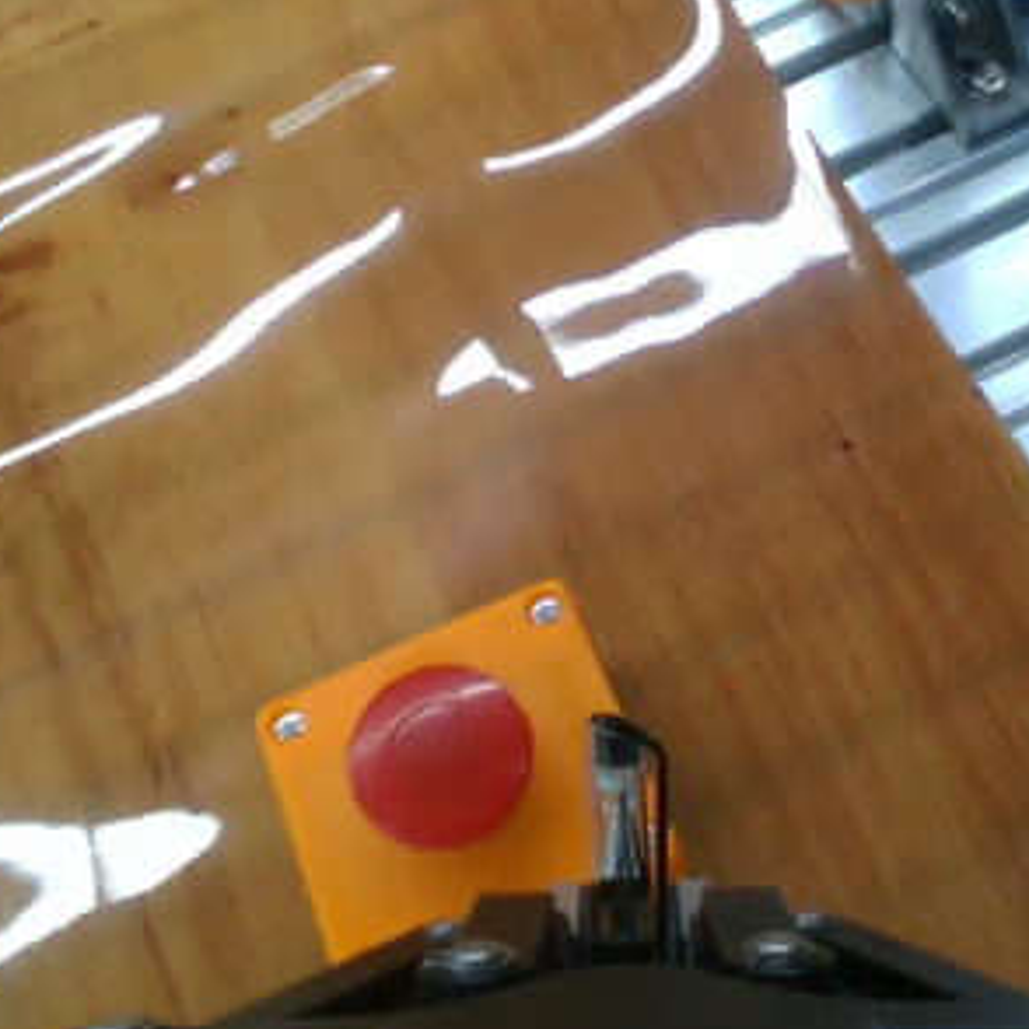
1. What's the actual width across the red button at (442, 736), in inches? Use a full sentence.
The real width of the red button at (442, 736) is roughly 1.5 inches.
